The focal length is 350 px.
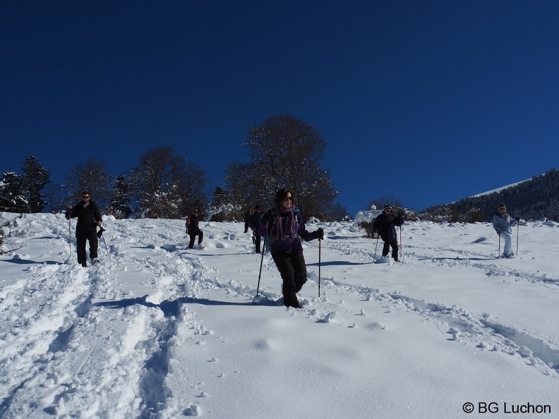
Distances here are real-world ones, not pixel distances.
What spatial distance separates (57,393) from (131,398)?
0.51 m

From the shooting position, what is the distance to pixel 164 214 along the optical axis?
27188 mm

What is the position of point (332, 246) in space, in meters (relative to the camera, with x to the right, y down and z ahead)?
(1.86, 1.29, 12.17)

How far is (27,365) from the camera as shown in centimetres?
275

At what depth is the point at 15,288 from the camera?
533 cm

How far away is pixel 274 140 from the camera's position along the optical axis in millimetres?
21984

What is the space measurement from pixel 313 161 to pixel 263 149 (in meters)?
3.20

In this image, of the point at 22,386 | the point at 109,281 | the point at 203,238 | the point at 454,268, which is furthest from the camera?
the point at 203,238

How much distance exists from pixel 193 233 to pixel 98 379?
31.3 feet

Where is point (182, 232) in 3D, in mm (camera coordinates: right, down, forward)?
(-4692, 1109, 16875)

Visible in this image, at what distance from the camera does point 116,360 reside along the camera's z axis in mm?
2900

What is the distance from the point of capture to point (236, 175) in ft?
84.3

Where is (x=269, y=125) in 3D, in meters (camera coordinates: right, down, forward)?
(-0.61, -5.36, 22.19)

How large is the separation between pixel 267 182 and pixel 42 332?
18309 mm

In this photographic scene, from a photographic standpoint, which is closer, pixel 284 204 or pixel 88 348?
pixel 88 348

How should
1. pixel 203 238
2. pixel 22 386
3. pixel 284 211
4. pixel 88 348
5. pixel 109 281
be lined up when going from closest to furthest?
pixel 22 386, pixel 88 348, pixel 284 211, pixel 109 281, pixel 203 238

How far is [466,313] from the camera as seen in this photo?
4461mm

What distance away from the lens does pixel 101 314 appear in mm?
4070

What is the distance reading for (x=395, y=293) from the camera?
222 inches

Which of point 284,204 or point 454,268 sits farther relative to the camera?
point 454,268

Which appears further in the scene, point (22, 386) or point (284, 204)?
point (284, 204)

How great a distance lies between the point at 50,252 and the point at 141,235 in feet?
16.3

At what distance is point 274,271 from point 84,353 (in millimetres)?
5017
